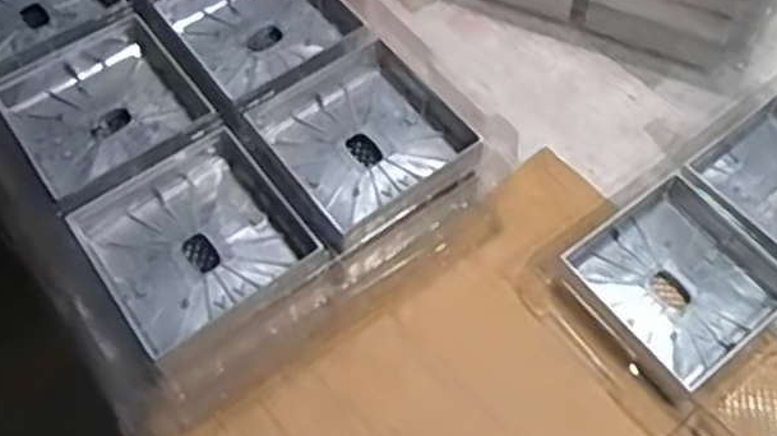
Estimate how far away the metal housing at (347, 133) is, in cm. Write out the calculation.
Endpoints: (279, 184), (432, 93)
Actual size ≈ 13.9 cm
Size in the image = sqrt((432 - 279)^2 + (184 - 93)^2) = 178 px
Focal length ≈ 850 px
Distance from the camera = focal length * actual size / size in the image = 850 * 13.9 / 178 = 66.4 cm
